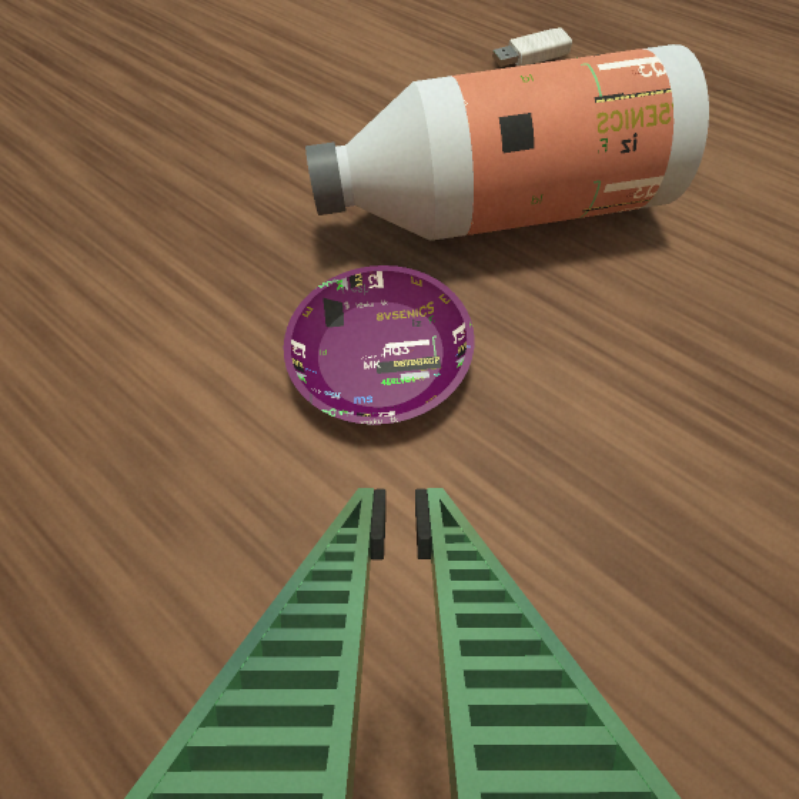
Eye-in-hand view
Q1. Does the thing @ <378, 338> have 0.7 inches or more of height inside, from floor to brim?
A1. No.

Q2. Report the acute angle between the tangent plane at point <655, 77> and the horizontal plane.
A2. 15 degrees.

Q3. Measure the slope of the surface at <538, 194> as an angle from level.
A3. 85 degrees.

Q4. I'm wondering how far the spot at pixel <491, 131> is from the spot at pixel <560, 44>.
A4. 6.8 inches.

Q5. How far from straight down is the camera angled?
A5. 29 degrees.

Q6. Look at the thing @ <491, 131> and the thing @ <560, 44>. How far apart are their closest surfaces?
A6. 3.3 inches.

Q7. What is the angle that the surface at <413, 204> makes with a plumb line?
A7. 5 degrees.

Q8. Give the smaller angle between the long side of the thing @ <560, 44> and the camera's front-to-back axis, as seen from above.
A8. 75 degrees.

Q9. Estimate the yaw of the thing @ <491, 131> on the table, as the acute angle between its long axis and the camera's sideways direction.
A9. 9 degrees.

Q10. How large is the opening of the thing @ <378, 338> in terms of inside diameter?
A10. 2.9 inches.

